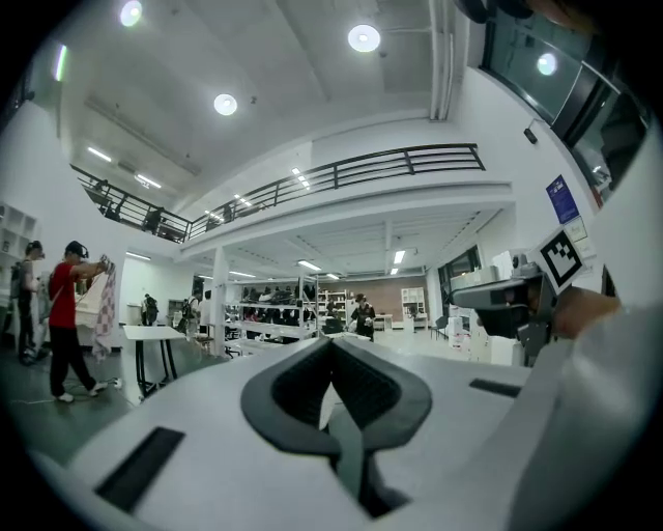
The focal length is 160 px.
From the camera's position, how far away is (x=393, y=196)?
2.014 m

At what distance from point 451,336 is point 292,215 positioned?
4.928 metres

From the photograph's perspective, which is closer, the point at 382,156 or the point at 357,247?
the point at 382,156

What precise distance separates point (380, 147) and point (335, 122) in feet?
4.114

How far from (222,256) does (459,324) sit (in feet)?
20.055

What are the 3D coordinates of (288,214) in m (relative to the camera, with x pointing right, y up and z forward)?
(-0.698, 0.809, 2.526)

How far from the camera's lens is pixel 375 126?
2832 mm

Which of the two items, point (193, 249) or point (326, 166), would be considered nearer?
point (326, 166)

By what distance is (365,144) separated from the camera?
2.820 metres

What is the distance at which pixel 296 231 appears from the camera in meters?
2.568

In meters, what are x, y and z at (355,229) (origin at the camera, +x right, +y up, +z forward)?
(0.529, 0.665, 3.140)

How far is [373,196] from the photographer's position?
83.09 inches

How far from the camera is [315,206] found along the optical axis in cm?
234.8

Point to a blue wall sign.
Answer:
[564,198]

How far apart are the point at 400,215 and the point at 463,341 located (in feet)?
11.482

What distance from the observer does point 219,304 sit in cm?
280.1

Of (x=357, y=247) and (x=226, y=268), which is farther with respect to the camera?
(x=357, y=247)

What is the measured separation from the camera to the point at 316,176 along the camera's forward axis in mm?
2734
